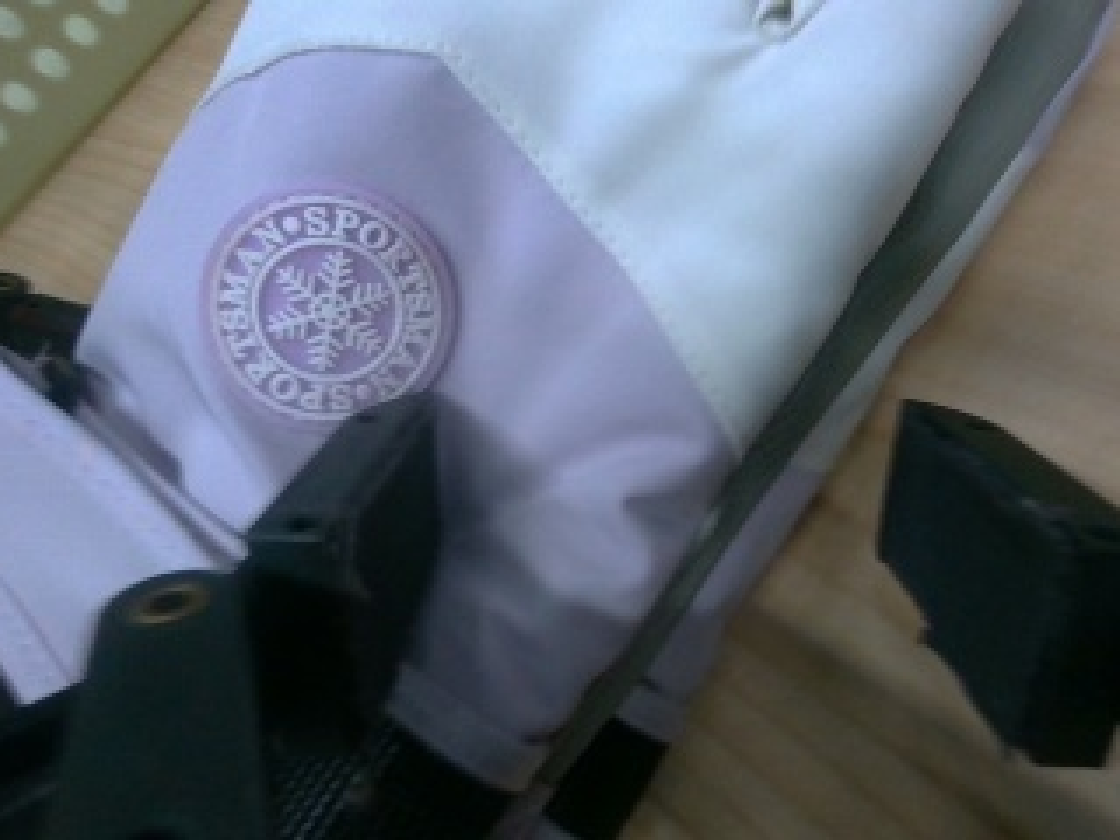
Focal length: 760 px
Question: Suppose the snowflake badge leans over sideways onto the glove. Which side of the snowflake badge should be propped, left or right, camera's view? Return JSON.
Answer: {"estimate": "right"}

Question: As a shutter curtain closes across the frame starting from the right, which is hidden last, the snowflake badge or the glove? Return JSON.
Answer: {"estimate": "the snowflake badge"}

